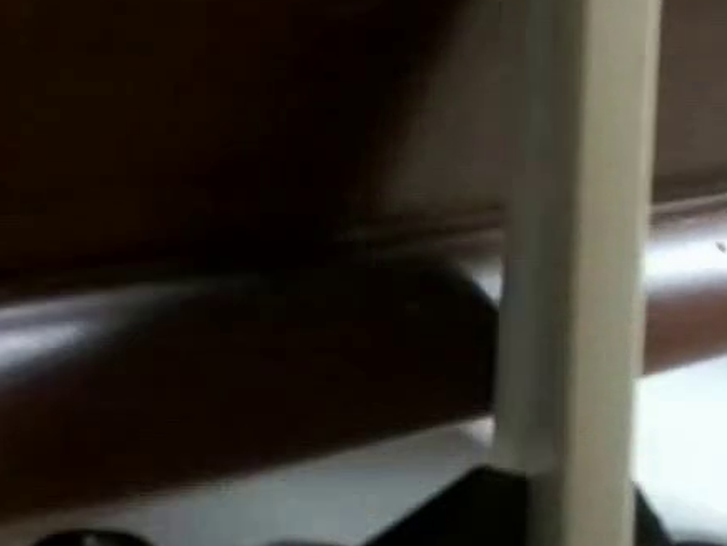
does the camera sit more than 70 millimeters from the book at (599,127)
Yes.
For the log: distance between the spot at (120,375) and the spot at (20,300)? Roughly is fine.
21 millimeters.
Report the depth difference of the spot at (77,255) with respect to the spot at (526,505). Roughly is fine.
60 millimeters.
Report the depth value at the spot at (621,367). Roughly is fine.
135 millimeters.
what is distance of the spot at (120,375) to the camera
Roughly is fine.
198 millimeters.
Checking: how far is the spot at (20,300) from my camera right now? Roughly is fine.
198 millimeters.
